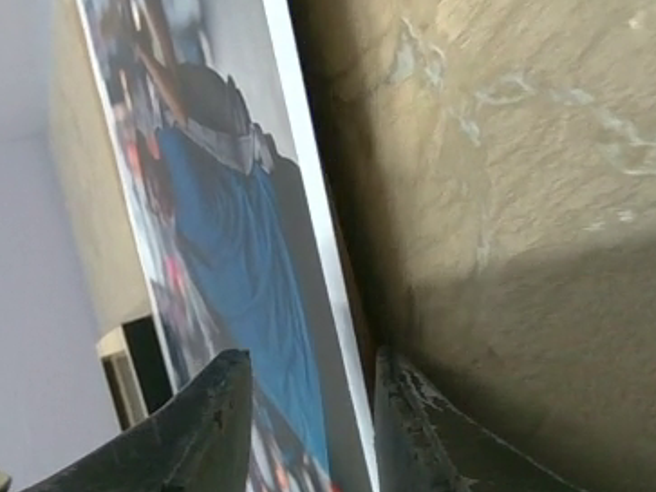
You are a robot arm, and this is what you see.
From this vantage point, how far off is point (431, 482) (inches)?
It's 3.3 in away.
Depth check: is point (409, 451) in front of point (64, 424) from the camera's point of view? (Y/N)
Y.
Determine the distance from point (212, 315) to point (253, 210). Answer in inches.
Close to 3.1 in.
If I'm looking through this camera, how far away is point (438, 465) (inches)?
3.4 in from the camera.
